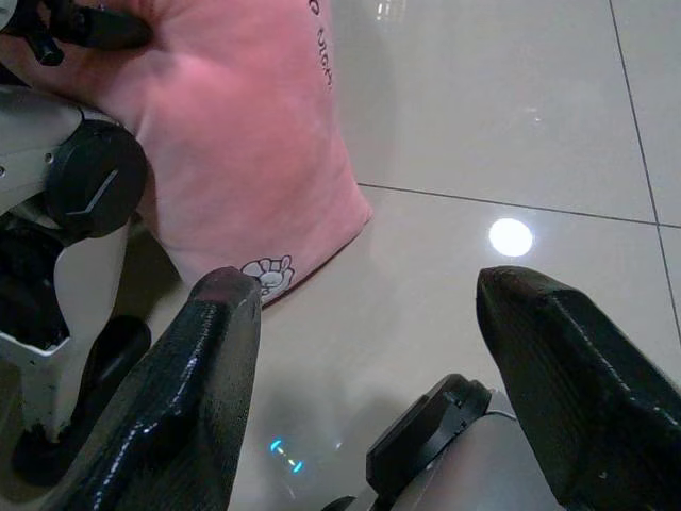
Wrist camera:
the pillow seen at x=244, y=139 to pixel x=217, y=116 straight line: 0.028 meters
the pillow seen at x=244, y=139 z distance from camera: 0.355 meters
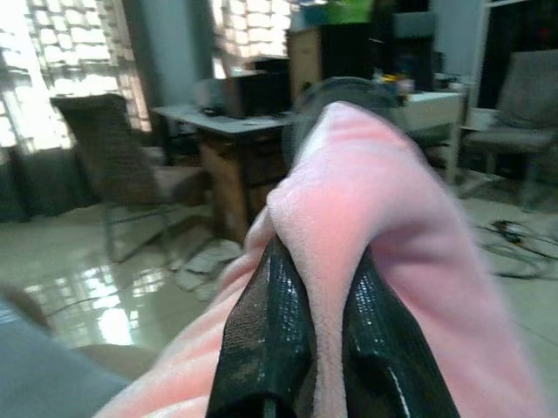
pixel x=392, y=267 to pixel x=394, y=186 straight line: 0.024 meters
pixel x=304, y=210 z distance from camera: 0.075 meters
